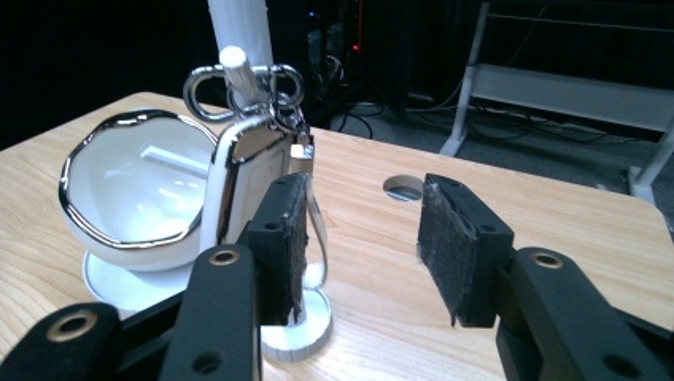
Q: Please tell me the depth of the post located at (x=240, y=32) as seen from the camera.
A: 5.0 inches
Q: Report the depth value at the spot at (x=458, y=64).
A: 73.2 inches
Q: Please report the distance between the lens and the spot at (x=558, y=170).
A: 60.2 inches
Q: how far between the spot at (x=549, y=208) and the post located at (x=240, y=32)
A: 14.0 inches
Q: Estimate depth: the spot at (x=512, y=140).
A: 68.6 inches
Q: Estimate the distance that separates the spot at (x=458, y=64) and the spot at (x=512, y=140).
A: 19.8 inches
